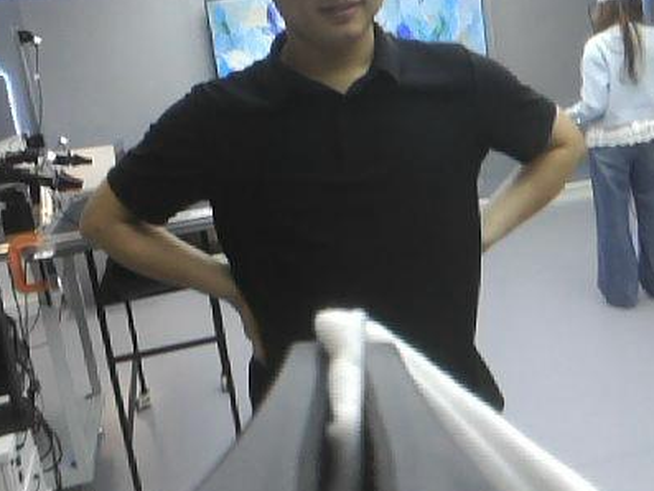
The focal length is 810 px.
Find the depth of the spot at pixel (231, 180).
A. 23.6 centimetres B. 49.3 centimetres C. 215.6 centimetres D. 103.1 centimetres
D
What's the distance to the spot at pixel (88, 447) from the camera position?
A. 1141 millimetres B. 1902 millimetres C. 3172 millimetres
C
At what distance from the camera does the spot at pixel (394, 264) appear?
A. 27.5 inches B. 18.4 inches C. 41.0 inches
C
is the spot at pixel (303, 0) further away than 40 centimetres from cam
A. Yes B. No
A
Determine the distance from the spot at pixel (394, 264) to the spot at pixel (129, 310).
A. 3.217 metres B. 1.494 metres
A
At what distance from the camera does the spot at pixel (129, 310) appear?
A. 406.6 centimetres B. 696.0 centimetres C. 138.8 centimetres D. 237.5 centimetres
A
